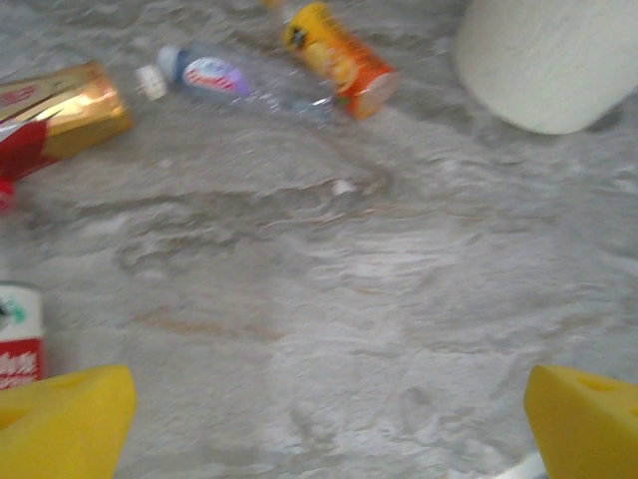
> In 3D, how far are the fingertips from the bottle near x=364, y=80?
36.7 cm.
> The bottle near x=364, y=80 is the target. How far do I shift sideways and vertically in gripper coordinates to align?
Right by 3.6 cm, up by 4.7 cm.
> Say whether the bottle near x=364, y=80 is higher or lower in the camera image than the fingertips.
Higher.
